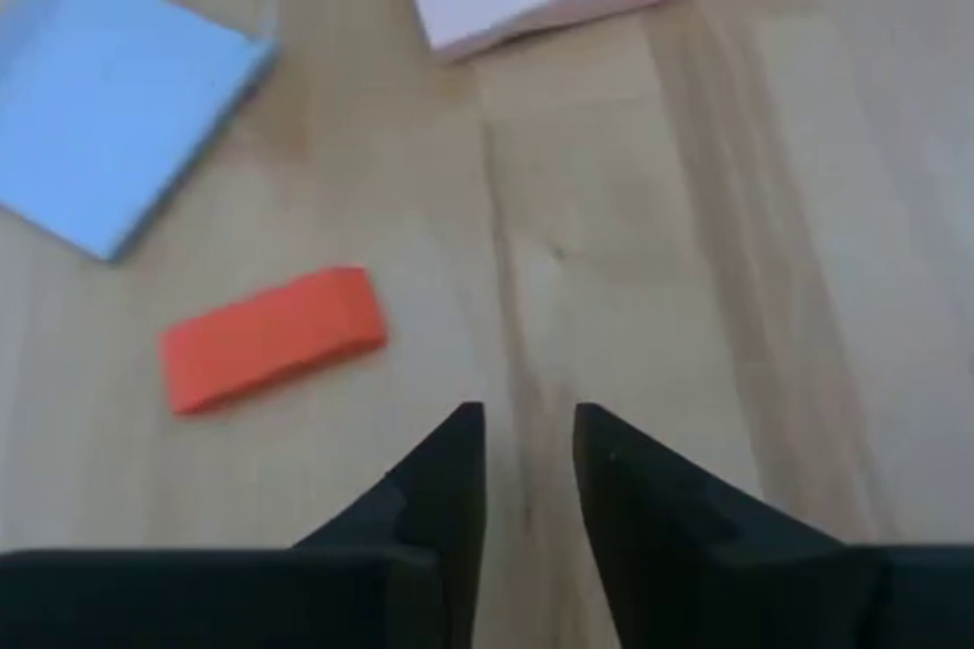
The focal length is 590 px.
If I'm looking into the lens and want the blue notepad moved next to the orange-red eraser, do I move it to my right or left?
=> Left
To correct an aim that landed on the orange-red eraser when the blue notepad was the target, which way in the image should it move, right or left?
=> Left
